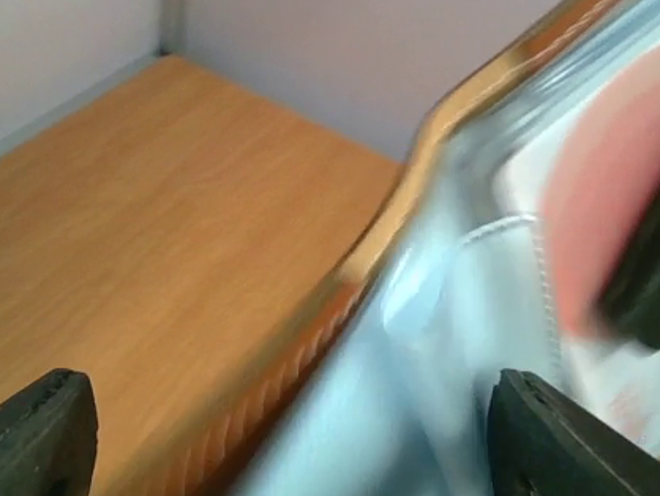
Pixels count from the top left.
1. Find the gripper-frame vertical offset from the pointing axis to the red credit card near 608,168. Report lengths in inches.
1.3 in up
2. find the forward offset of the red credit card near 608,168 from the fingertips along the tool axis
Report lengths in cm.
about 1.6 cm
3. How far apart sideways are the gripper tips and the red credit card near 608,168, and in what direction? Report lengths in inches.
1.9 in to the right
